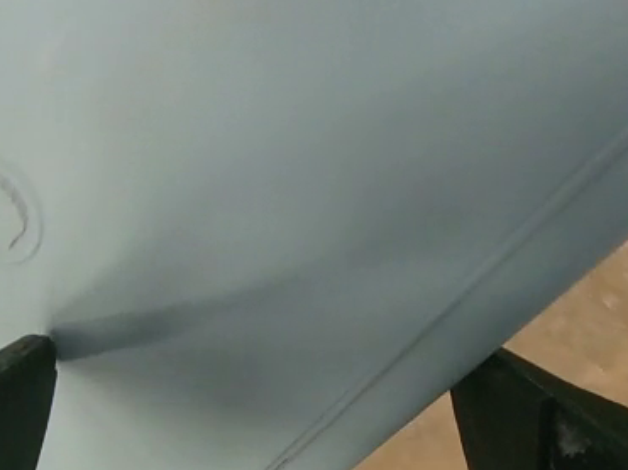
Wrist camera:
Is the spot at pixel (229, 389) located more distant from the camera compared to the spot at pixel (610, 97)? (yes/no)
Yes

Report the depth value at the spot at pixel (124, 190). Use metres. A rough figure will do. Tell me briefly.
Seen from the camera, the spot at pixel (124, 190) lies at a depth of 0.12 metres.

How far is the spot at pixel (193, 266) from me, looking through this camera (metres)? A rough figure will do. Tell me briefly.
The spot at pixel (193, 266) lies at roughly 0.13 metres from the camera.

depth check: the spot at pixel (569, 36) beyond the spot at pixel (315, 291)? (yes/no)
No

